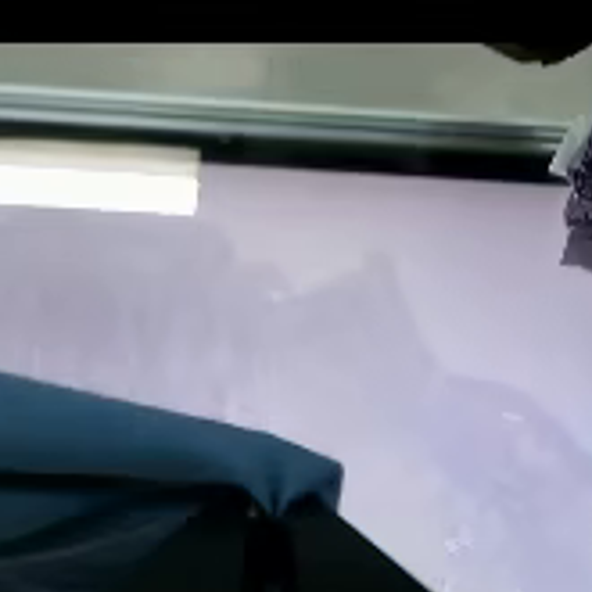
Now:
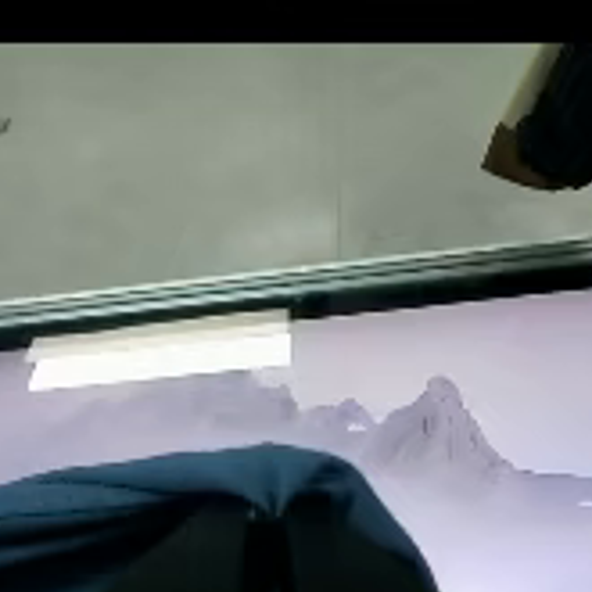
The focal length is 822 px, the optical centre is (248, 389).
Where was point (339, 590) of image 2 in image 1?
on the gripper
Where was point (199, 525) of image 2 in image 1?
on the gripper
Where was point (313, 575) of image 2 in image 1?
on the gripper
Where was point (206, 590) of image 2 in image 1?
on the gripper
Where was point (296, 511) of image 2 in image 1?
on the gripper
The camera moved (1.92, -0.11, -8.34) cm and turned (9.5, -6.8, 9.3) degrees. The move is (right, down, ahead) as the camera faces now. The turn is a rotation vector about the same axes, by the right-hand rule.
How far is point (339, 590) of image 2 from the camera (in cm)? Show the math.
Match in image 1: it moves with the camera, so can't triangulate
Estimated depth ≈ 11.4 cm
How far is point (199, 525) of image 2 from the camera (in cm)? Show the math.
Match in image 1: it moves with the camera, so can't triangulate
Estimated depth ≈ 13.7 cm
